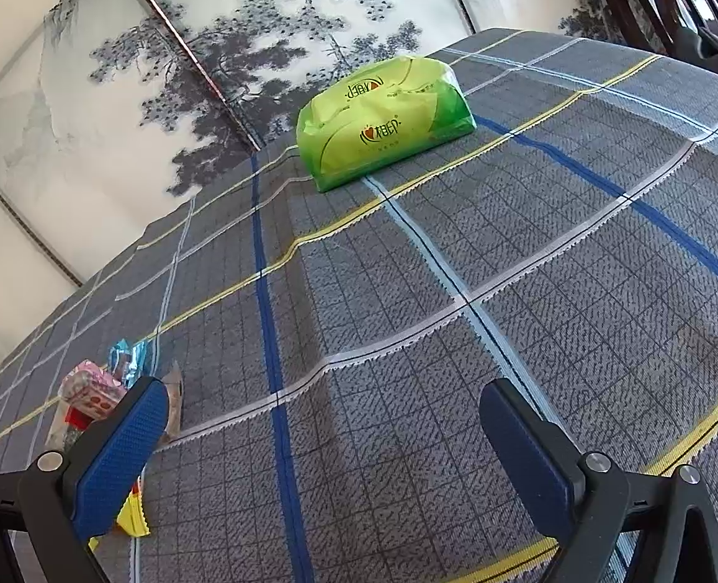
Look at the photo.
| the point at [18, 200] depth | 531 millimeters |
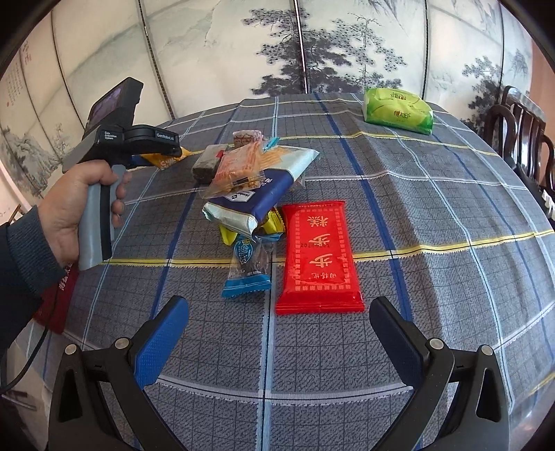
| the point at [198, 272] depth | 184 millimeters |
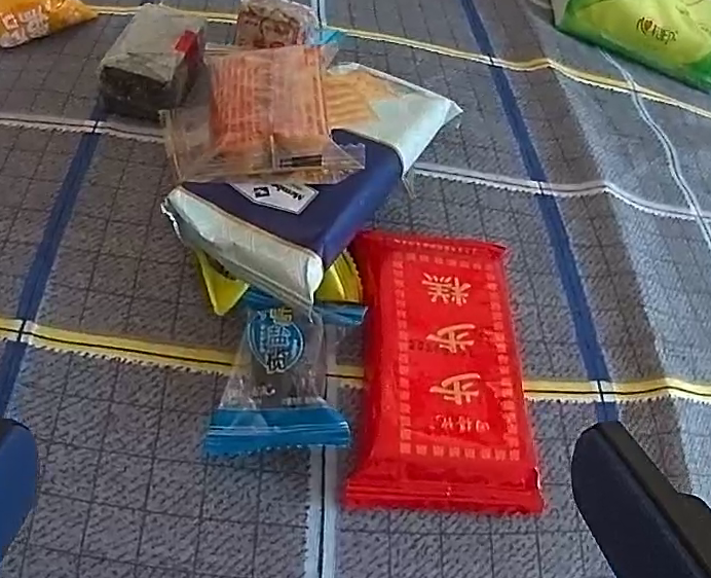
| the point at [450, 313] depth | 224 millimeters |
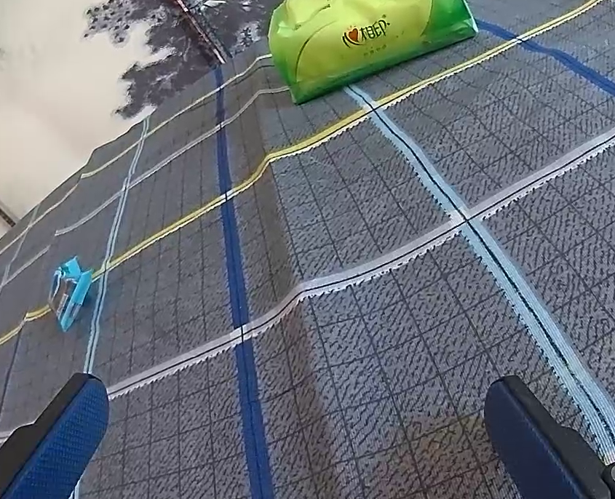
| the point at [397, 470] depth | 117 millimeters |
